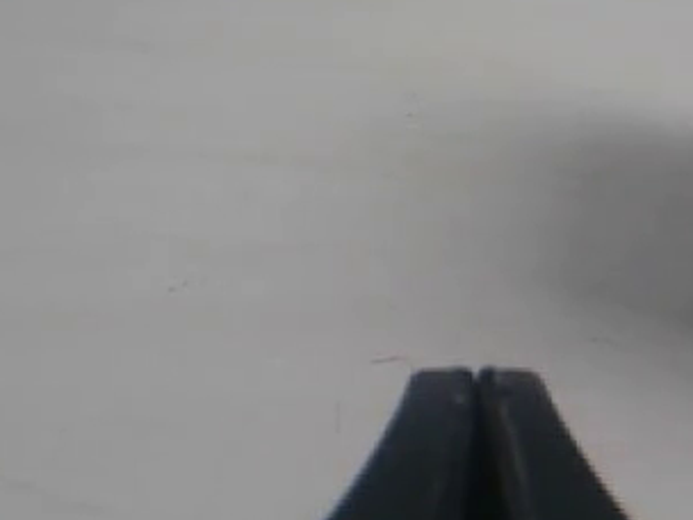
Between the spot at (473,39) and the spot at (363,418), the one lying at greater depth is the spot at (473,39).
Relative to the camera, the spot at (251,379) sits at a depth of 35.7cm.
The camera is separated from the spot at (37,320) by 36.9cm.
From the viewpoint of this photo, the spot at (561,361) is 37.4cm away.
